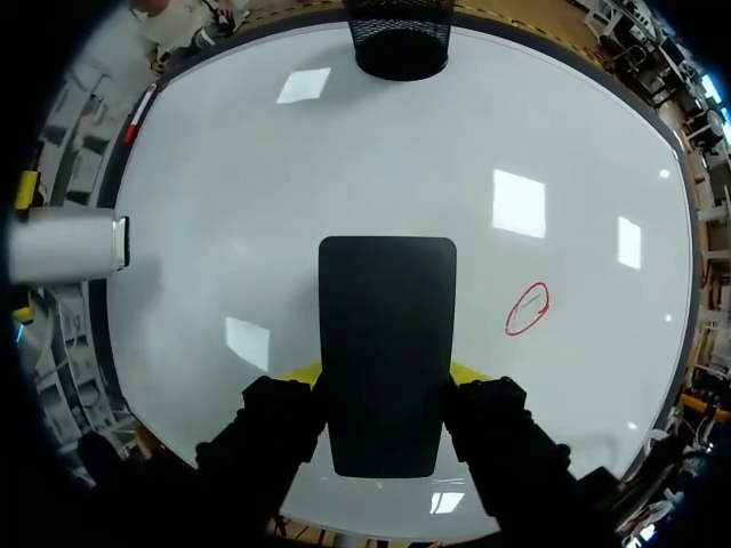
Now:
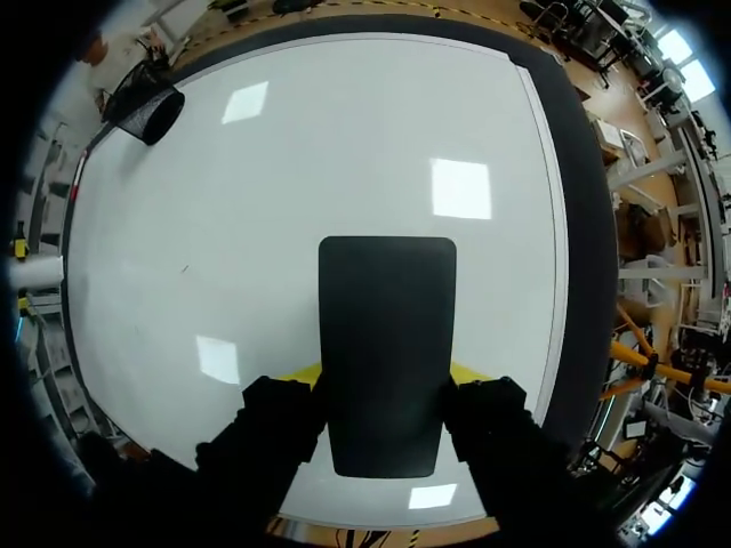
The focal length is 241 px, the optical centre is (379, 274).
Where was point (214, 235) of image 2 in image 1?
[577, 266]
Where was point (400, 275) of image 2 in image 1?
moved
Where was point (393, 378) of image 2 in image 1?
moved
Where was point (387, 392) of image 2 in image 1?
moved
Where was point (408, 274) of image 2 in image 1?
moved
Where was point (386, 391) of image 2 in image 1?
moved
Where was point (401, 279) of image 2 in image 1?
moved
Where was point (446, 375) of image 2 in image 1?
on the gripper
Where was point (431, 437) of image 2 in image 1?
on the gripper
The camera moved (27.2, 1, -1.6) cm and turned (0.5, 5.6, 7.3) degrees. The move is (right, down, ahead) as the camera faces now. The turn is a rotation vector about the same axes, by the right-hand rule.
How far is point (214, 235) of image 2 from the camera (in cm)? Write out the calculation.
Same point in image 1: (577, 266)
Lens distortion: too large to triangulate
Estimated depth ~ 16.6 cm
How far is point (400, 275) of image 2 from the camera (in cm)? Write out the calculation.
Same point in image 1: it moved, so can't triangulate
Estimated depth ~ 8.2 cm
